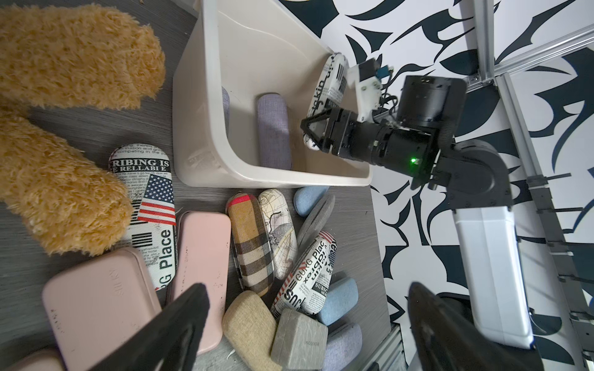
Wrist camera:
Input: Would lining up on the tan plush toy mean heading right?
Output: no
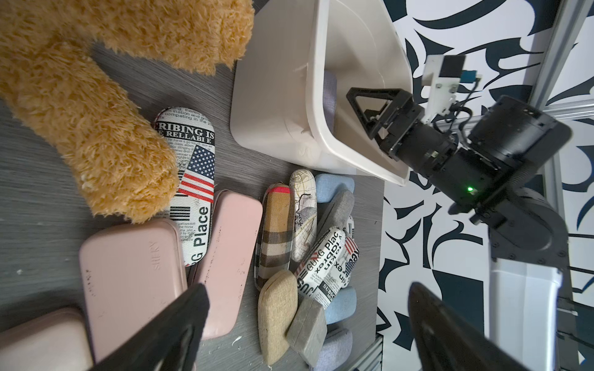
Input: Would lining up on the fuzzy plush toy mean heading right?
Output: no
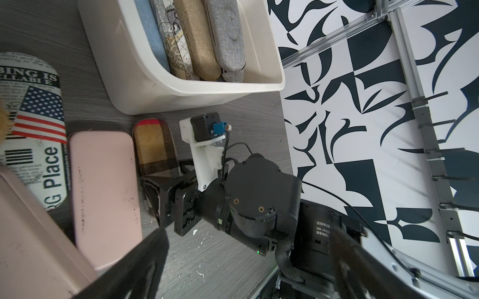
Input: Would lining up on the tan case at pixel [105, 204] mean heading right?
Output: no
